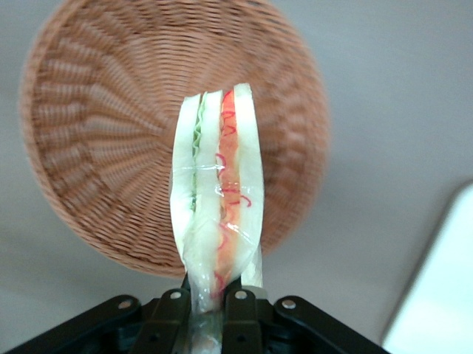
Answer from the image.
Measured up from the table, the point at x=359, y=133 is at 0 mm.
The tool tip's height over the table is 176 mm.
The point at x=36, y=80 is 54 mm above the table.
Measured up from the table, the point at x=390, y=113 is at 0 mm.
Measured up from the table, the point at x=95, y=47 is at 25 mm.
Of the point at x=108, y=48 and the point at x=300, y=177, the point at x=300, y=177 is higher.
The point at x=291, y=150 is 28 mm above the table.
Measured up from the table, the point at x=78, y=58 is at 31 mm.
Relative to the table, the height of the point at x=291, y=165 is 33 mm.
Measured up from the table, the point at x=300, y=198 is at 58 mm.
